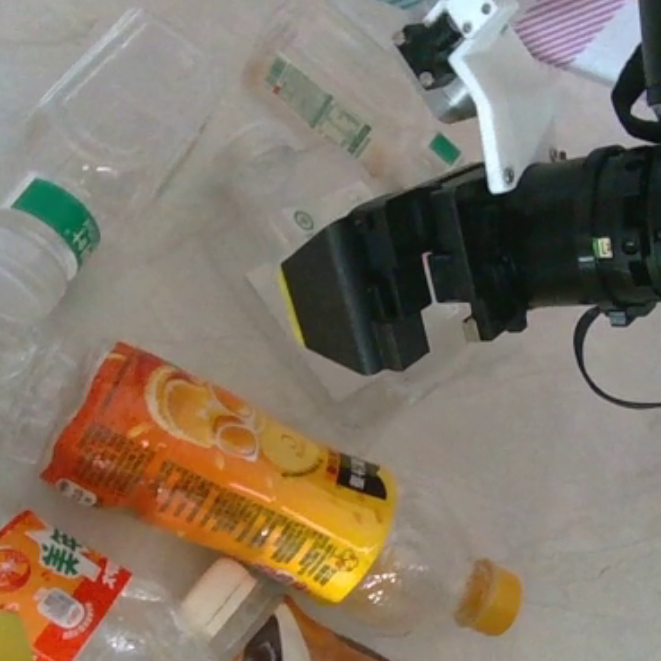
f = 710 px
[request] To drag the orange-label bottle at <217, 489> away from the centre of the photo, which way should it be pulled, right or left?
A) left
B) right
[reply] A
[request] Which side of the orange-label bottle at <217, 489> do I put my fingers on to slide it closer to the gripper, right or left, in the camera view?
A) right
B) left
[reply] B
